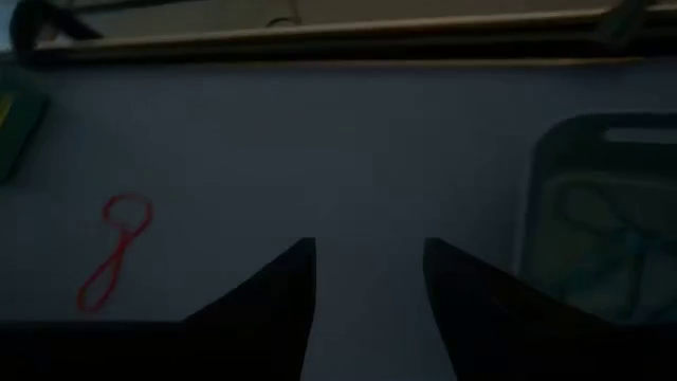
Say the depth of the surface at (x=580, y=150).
Approximately 7.7 inches.
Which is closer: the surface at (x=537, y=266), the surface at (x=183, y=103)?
The surface at (x=537, y=266).
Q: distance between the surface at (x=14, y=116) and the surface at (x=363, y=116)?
Approximately 17.7 inches.
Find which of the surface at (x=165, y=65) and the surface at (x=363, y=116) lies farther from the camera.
The surface at (x=165, y=65).
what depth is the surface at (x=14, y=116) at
Approximately 16.7 inches.
